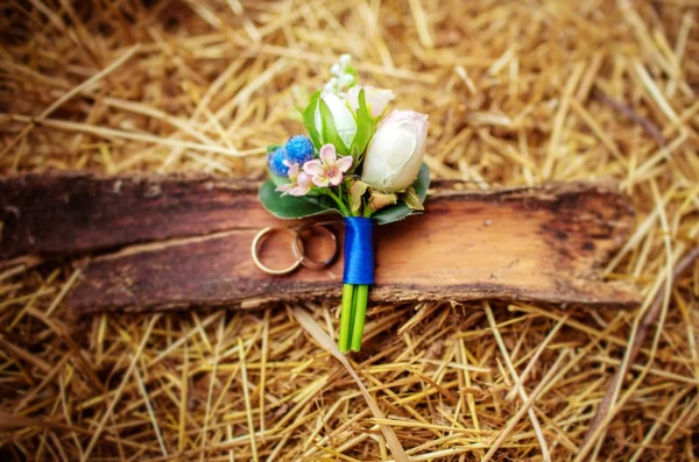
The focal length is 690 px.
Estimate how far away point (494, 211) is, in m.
0.31
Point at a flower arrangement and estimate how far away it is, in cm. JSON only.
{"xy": [351, 176], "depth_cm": 28.2}
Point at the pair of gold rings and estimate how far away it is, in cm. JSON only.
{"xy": [296, 247], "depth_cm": 30.0}
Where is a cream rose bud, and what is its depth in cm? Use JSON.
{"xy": [395, 151], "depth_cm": 27.2}
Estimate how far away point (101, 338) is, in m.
0.32
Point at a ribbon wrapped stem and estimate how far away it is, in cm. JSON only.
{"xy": [355, 281], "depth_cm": 28.7}
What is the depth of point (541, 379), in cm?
31.1
